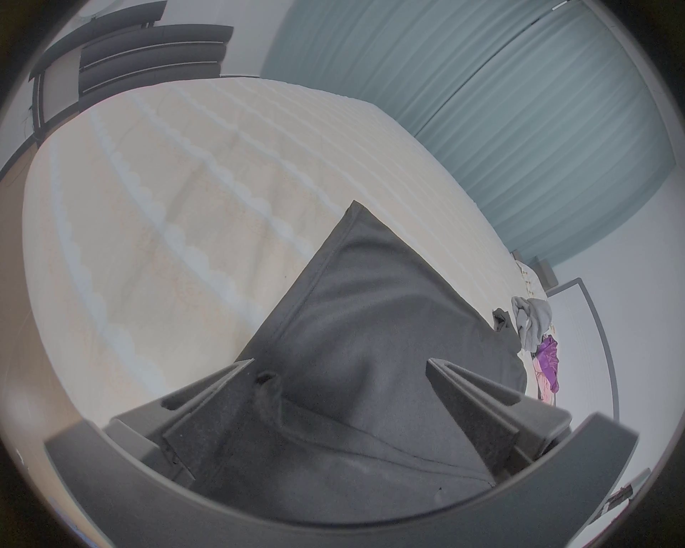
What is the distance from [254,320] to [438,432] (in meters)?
0.219

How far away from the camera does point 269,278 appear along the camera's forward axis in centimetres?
14.2

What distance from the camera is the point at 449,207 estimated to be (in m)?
0.515

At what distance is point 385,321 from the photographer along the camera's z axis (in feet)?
0.581

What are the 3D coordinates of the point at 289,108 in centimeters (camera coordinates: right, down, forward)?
(-11.1, -34.6, 29.9)

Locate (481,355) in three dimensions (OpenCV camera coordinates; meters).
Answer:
(0.233, 0.136, 0.250)

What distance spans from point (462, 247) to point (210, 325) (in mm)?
501

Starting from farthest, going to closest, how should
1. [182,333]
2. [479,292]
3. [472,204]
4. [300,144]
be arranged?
[472,204], [479,292], [300,144], [182,333]

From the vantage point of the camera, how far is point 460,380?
0.064 meters

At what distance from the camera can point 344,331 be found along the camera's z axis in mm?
151

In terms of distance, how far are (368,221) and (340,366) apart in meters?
0.168

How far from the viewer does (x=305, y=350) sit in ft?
0.424

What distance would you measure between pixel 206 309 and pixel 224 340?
0.025 meters

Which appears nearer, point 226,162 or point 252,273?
point 252,273

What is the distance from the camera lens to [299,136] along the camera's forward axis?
10.22 inches

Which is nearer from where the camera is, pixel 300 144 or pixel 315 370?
pixel 315 370

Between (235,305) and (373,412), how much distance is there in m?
0.137

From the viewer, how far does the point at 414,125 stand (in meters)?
1.090

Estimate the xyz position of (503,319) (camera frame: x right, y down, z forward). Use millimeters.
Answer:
(372, 104, 338)

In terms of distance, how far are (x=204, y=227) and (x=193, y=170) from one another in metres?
0.075

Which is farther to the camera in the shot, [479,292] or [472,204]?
[472,204]

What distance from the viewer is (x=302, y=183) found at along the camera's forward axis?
0.686 ft

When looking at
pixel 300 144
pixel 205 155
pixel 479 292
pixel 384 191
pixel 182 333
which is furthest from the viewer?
pixel 479 292
